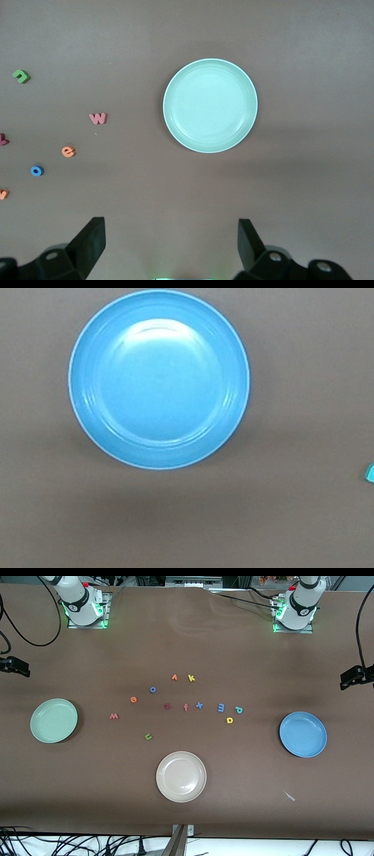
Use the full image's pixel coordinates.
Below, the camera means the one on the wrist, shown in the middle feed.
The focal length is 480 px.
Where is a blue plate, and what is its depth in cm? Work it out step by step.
Location: (158, 380)
Endpoints: (68, 380), (249, 380)
Size in the image = 249 − 68 = 181 px
True size ≈ 19.9 cm
Distance from the camera = focal length × true size / size in the image = 480 × 19.9 / 181 = 52.8 cm
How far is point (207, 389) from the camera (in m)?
0.54
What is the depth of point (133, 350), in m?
0.54
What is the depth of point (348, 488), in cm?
56.8
